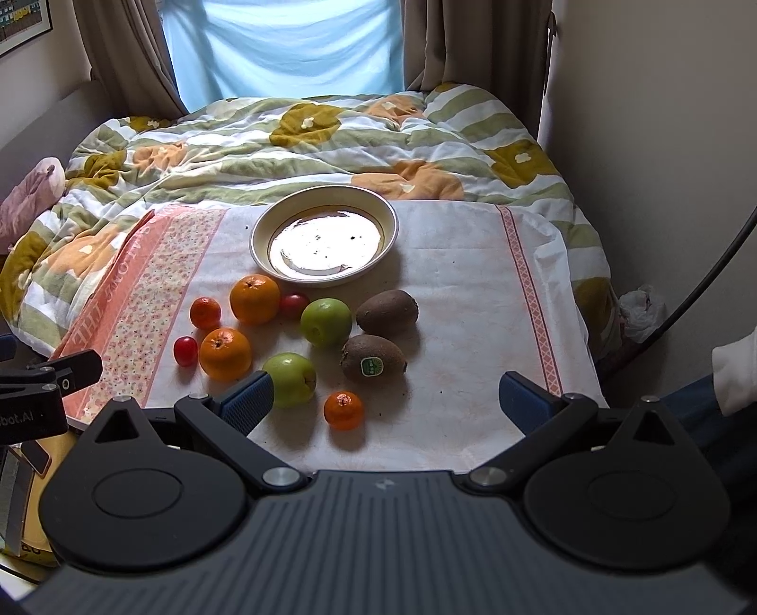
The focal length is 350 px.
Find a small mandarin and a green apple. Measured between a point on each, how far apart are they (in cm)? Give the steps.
Small mandarin: pixel (344, 410), depth ≈ 30.1 cm
Green apple: pixel (291, 379), depth ≈ 31.0 cm
Gap across the image ≈ 5.6 cm
Depth gap = 31.0 − 30.1 = 0.9 cm
Distance = √(gap across the image² + depth gap²) = √(5.6² + 0.9²) = 5.7 cm
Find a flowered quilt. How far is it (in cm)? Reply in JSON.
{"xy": [284, 137], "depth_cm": 103.7}
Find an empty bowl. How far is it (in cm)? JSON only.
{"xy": [388, 215], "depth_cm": 47.5}
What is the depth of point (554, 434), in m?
0.07
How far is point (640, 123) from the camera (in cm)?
68.1
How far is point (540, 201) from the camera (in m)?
0.75
